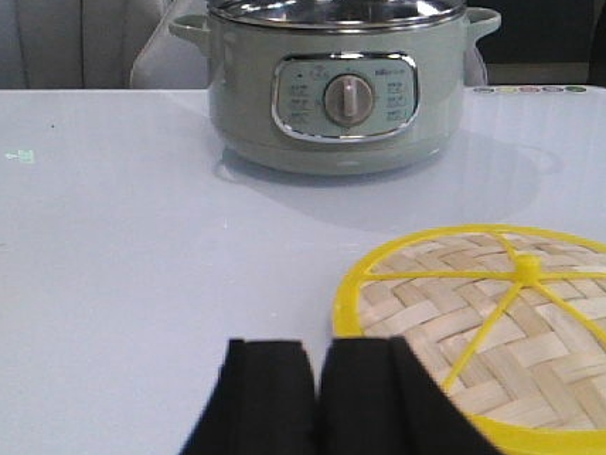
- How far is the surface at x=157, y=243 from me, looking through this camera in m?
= 0.527
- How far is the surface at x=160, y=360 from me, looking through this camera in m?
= 0.406
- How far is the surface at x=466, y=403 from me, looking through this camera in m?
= 0.340
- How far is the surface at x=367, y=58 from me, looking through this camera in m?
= 0.545
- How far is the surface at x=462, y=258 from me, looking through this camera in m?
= 0.434
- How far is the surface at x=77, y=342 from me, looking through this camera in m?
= 0.422
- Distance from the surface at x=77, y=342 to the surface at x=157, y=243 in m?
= 0.122
